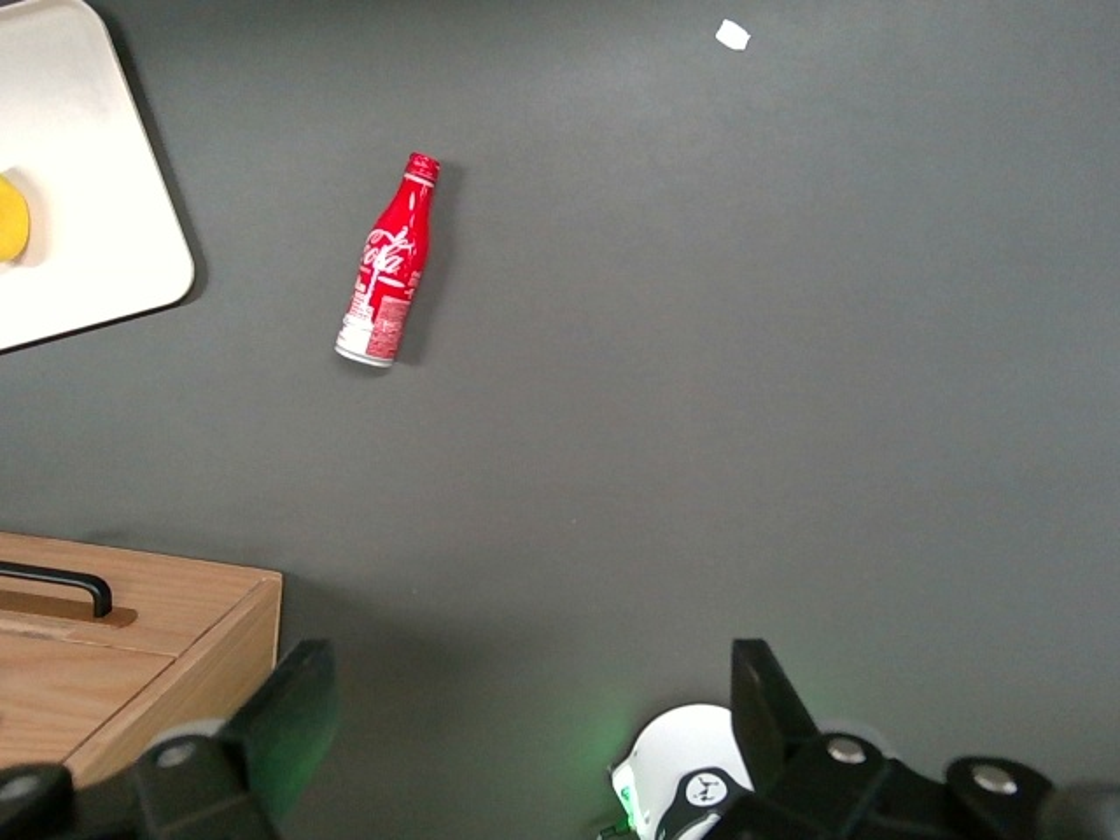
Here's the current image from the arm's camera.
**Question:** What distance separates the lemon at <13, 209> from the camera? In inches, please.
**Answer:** 23.1 in

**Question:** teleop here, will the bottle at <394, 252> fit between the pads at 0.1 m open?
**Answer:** yes

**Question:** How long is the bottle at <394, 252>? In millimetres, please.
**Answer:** 187 mm

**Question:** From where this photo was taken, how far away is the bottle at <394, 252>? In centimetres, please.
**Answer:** 58.5 cm

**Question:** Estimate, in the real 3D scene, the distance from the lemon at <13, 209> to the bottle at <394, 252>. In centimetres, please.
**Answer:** 34.0 cm

